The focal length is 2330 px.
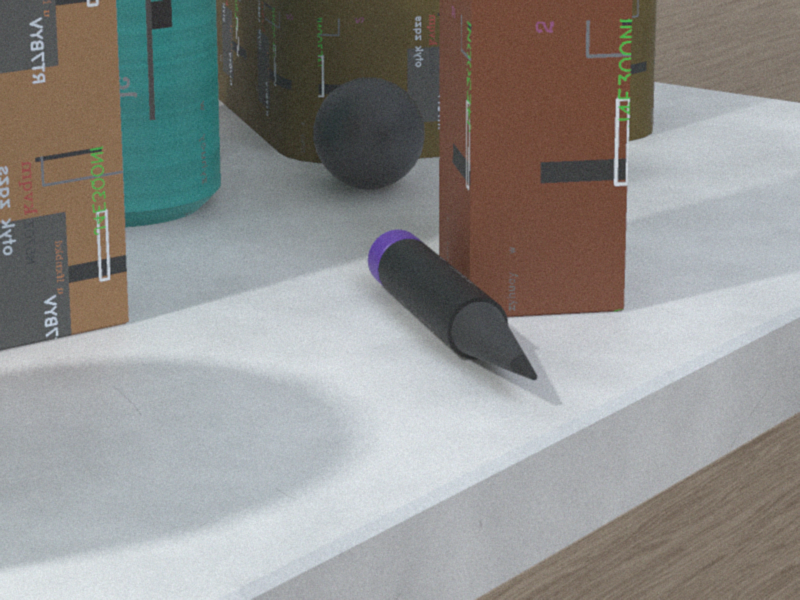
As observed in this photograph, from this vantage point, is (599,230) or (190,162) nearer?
(599,230)

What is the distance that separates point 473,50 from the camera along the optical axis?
557mm

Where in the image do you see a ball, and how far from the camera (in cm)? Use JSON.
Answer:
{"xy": [369, 133], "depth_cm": 68.1}

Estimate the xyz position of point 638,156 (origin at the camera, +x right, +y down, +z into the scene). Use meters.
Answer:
(0.076, -0.046, 0.739)

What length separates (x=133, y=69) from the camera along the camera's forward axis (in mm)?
642

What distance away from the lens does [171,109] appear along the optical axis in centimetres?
65.0

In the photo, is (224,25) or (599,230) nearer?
(599,230)

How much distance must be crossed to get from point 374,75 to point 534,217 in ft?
0.543

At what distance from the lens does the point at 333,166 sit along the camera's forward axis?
0.690 meters

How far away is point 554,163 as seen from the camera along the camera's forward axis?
1.865 feet

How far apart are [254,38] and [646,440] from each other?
277 mm

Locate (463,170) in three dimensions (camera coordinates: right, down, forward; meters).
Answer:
(0.016, -0.032, 0.575)

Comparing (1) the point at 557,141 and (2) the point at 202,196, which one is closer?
(1) the point at 557,141

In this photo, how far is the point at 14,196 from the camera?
0.547 metres

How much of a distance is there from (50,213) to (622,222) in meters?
0.140

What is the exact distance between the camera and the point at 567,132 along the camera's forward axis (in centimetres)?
56.7

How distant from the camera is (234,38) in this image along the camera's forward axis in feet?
2.588

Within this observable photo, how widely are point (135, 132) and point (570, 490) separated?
0.197 metres
